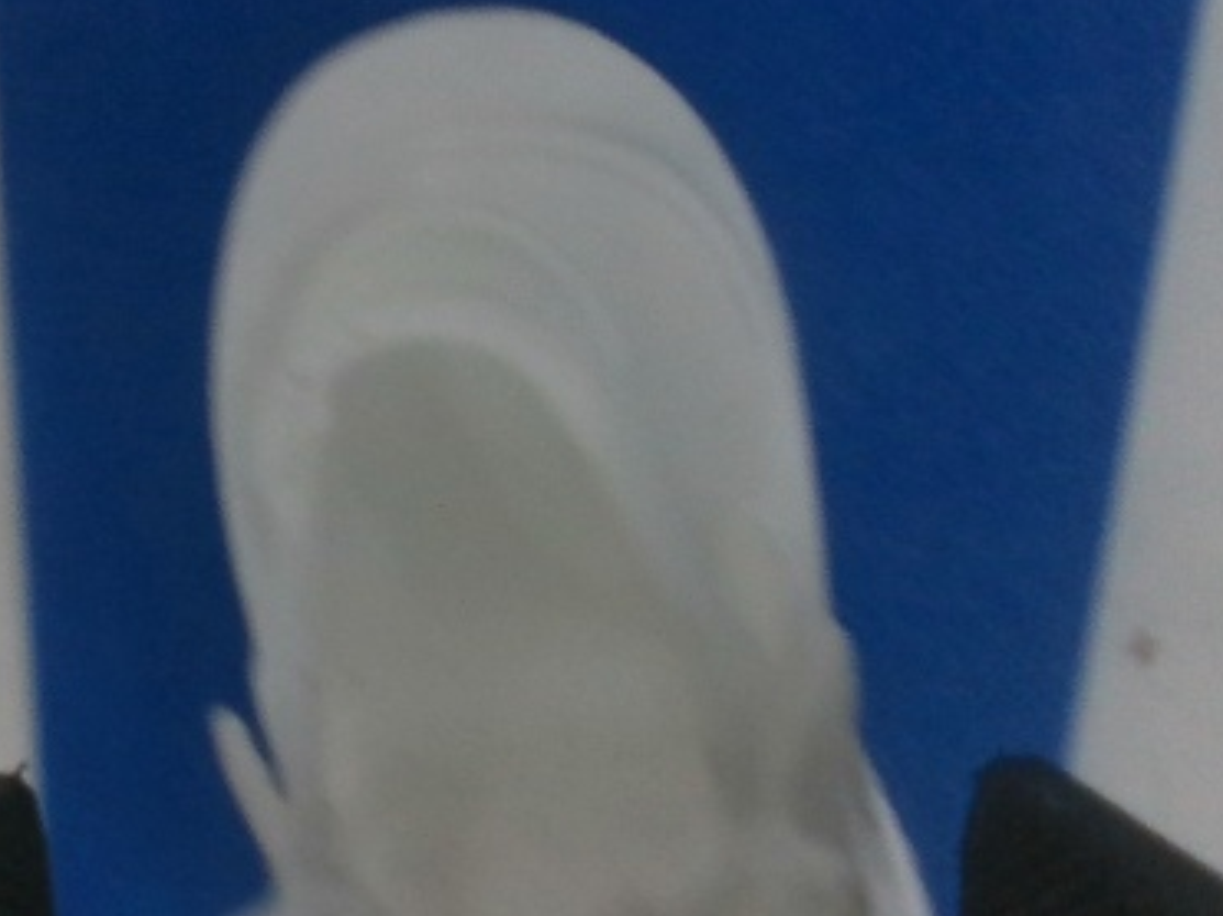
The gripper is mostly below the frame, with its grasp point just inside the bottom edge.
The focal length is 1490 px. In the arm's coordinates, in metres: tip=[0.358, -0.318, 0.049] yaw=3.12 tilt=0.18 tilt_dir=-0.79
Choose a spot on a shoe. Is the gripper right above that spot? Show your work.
Shoe: pixel (522, 542)
Where the gripper would land: (541, 740)
Error right in the image ≈ 0.000 m
Error up in the image ≈ 0.021 m
Image right, in the arm's axes = (cos(yaw), sin(yaw)) = (cos(3.12), sin(3.12)) = (-1.000, 0.022)
Image up, in the arm's axes = (-sin(yaw), cos(yaw)) = (-0.022, -1.000)
Move = error right × image right + error up × image up = 0.000 × (-1.000, 0.022) + 0.021 × (-0.022, -1.000) = (0.000, -0.021) m
Target = tip + move = (0.358, -0.318) + (0.000, -0.021) = (0.358, -0.339) m
Distance to move = √(0.000² + (-0.021)²) = 0.021 m
Lined up (within 0.02 m)? 0.021 ≥ 0.02, so no
